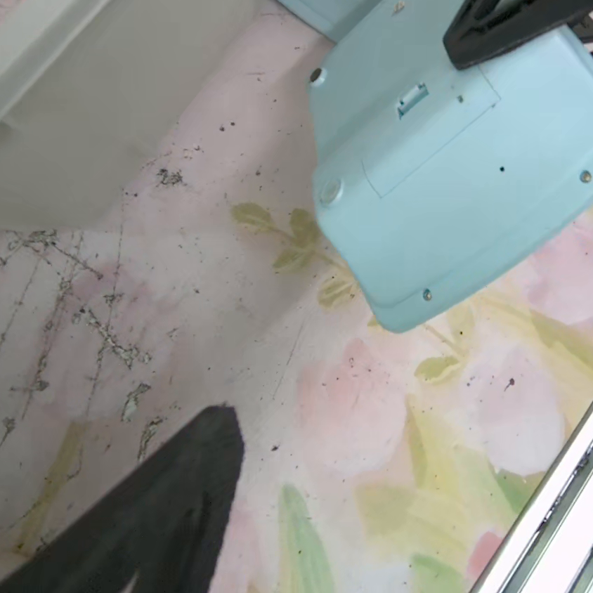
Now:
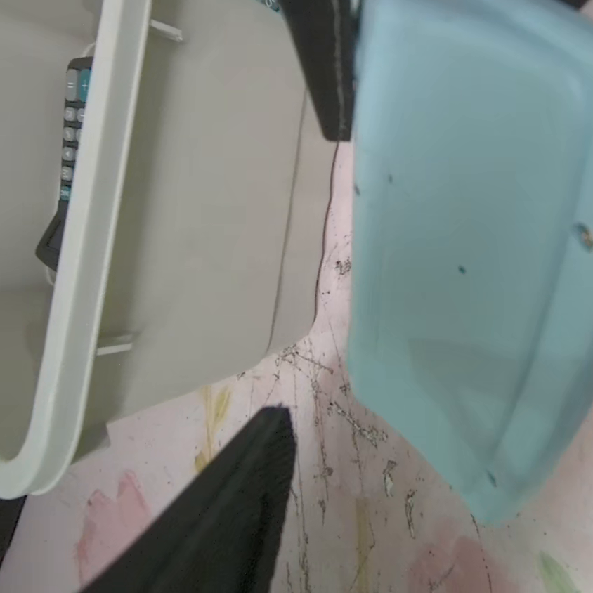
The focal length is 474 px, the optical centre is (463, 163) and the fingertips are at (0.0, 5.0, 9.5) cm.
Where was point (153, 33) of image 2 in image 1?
out of view
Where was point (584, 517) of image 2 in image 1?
[337, 454]
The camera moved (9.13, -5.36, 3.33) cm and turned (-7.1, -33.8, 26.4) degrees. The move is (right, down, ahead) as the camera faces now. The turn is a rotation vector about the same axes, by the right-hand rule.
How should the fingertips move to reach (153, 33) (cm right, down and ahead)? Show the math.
In image 1: out of view, so can't triangulate
Depth ~ 17.8 cm
Right of the camera ~ -11.6 cm
Down from the camera ~ -4.6 cm
Offset = (right, down, depth) - fingertips = (-11.6, -4.6, 17.8) - (0.0, 5.0, 9.5) = (-11.6, -9.6, 8.3) cm
Would the fingertips close on that exact spot? no
